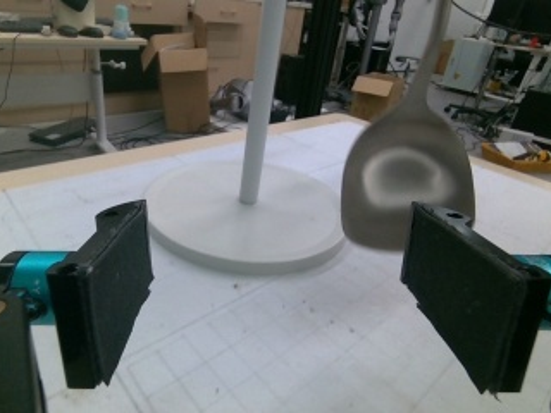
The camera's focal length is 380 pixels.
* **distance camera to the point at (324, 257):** 33.0 cm.
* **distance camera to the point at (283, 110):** 258.5 cm.
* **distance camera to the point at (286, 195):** 40.9 cm.
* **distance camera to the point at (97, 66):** 181.0 cm.
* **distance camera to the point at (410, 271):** 11.0 cm.
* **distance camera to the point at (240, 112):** 265.8 cm.
